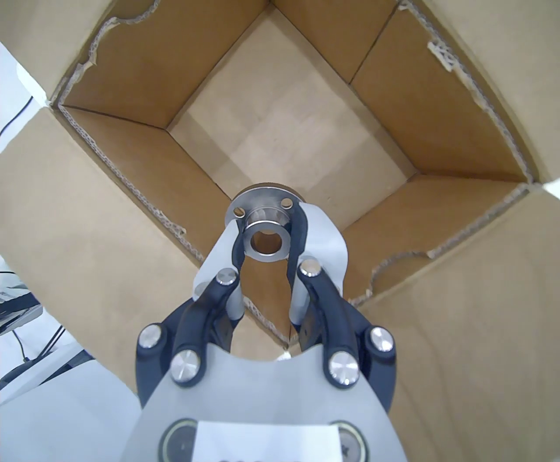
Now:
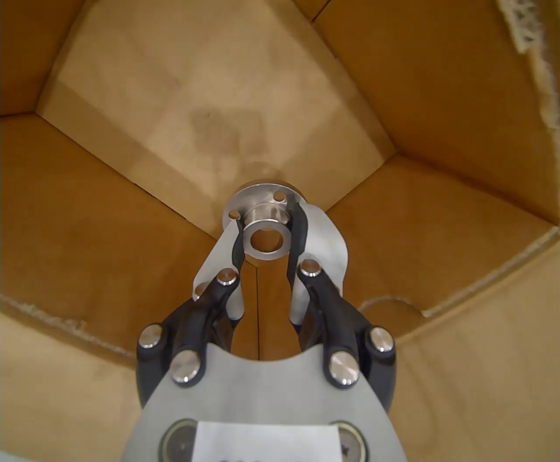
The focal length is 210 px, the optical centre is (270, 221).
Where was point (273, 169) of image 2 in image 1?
[315, 180]
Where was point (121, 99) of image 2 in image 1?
[222, 127]
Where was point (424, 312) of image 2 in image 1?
[429, 253]
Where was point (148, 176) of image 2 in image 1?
[226, 179]
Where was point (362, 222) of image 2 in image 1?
[386, 219]
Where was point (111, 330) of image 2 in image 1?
[197, 245]
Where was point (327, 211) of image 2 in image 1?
[358, 220]
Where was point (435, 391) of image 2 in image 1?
[444, 317]
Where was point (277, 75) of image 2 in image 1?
[324, 116]
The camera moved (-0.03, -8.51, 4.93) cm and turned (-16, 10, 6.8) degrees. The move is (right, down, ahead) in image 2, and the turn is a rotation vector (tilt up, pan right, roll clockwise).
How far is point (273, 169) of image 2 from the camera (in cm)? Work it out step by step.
Match in image 1: (315, 180)
Lens distortion: small
Without the rotation = (315, 180) rotated by (16, -10, -6.8) degrees = (271, 112)
Disparity in y = 112 - 169 = -57 px
Pixels from centre = 112 - 221 = -109 px
Depth = (focal length * move down - pixels from centre * move ahead) / disparity = (210 * (-8.51) - (-109) * 4.93) / (-57) = (-1787.1 - (-537.37)) / (-57) = -1249.73 / (-57) = 21.9 cm
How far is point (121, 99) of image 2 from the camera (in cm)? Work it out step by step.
Match in image 1: (222, 127)
Lens distortion: too large to triangulate
Estimated depth ≈ 17.9 cm
